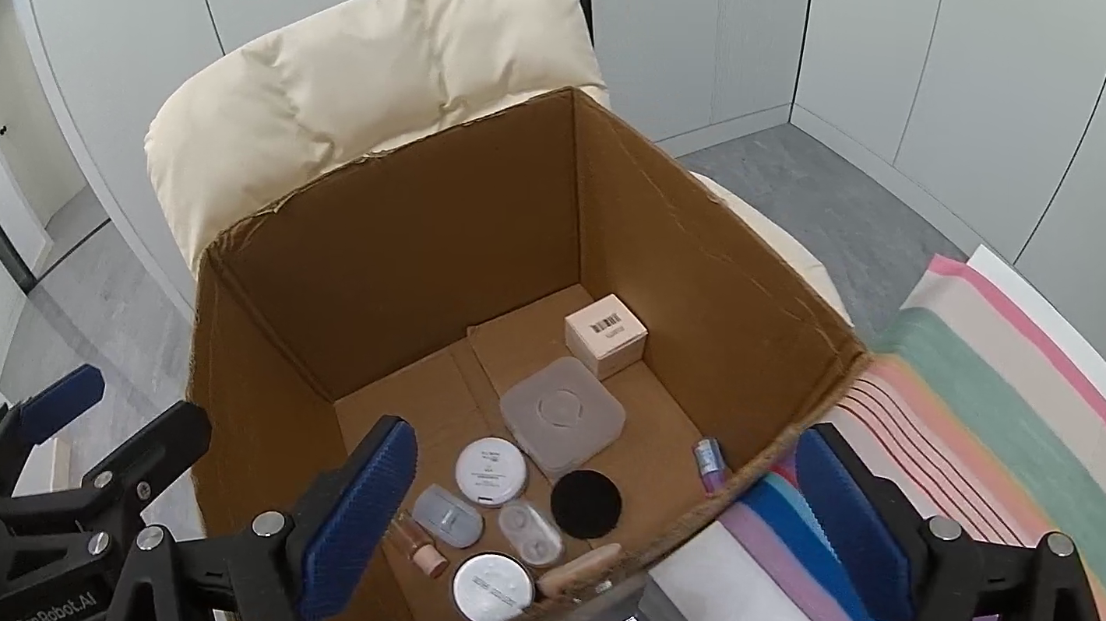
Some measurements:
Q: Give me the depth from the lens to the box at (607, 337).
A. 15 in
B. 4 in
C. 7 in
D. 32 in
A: A
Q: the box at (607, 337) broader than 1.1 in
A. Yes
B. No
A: A
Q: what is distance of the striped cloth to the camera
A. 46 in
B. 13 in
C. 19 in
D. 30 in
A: B
